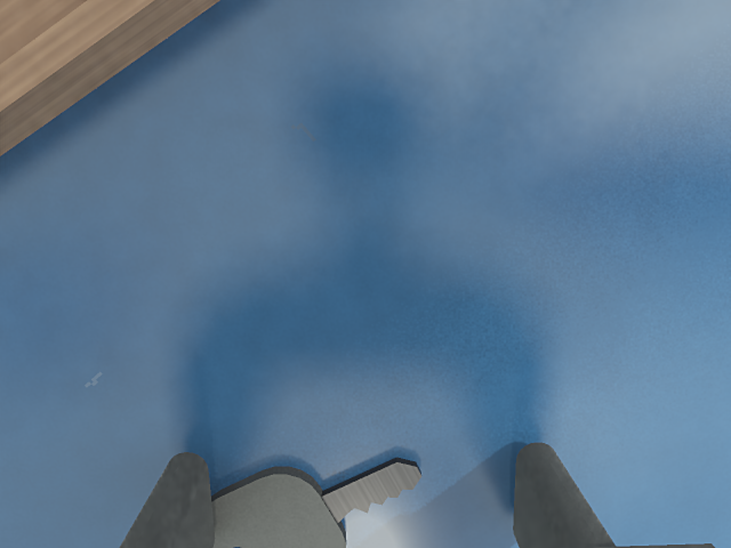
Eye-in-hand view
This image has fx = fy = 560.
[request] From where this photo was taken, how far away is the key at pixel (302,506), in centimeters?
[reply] ~11.3 cm
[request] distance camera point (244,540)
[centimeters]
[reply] ~11.5 cm
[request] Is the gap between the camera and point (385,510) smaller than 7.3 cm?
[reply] no
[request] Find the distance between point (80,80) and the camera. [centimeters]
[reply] ~8.9 cm
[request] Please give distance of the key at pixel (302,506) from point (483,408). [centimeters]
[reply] ~4.1 cm
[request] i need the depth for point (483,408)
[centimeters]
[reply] ~11.1 cm
